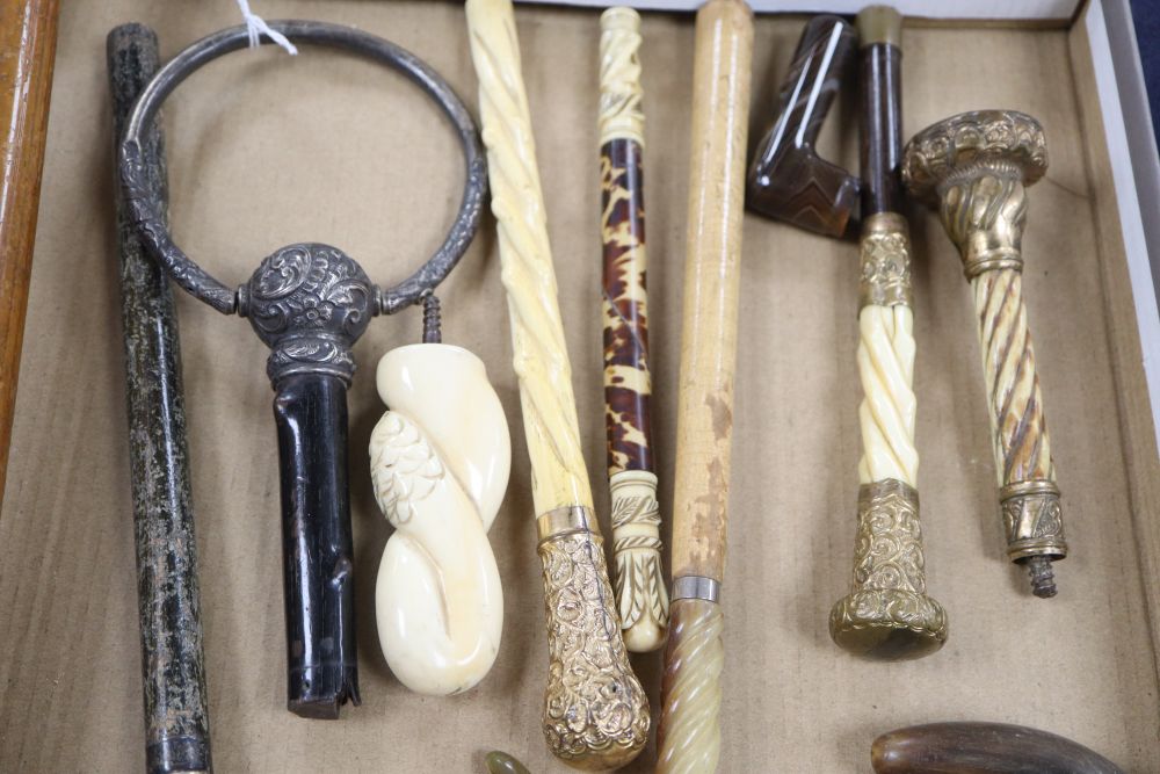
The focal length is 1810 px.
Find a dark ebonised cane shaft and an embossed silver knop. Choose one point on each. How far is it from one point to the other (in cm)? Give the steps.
Dark ebonised cane shaft: at (316, 543), depth: about 55.1 cm
Embossed silver knop: at (309, 310), depth: about 56.6 cm
Offset across the image: about 7.2 cm
Depth offset = 56.6 - 55.1 = 1.5 cm
Straight-line distance = sqrt(offset across the image^2 + depth offset^2) = sqrt(7.2^2 + 1.5^2) = 7.4 cm
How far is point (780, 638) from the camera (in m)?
0.584
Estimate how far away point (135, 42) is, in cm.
62.5
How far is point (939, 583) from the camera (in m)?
0.593
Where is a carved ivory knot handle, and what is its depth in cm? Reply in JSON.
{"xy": [440, 518], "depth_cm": 55.1}
